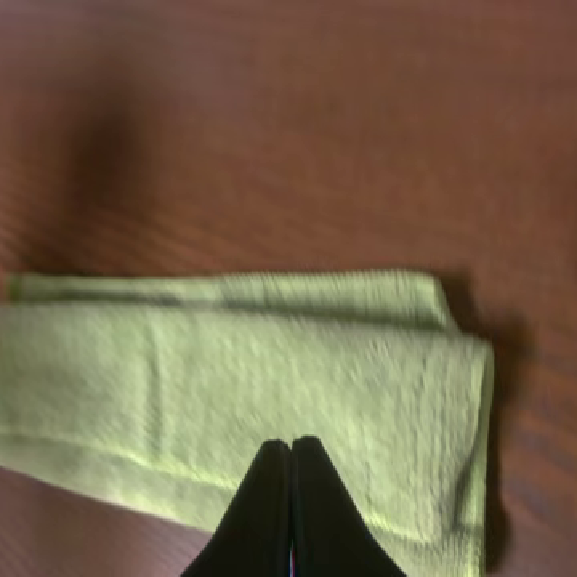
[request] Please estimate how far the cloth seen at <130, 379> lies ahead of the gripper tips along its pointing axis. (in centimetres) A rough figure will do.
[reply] roughly 15 cm
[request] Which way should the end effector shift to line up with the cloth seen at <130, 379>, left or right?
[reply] left
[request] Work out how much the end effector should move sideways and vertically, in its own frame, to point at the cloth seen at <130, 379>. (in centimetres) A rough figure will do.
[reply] left by 8 cm and down by 9 cm
